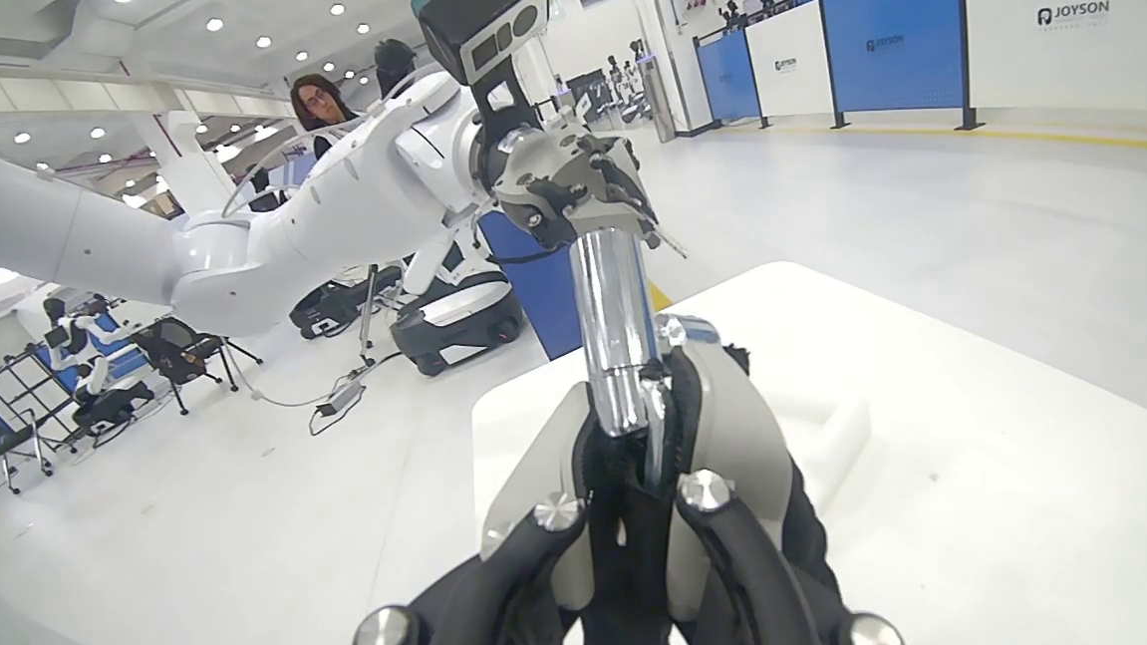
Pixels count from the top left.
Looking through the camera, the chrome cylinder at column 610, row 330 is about 11.2 cm away.
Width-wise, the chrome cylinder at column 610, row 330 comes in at 1.7 cm.
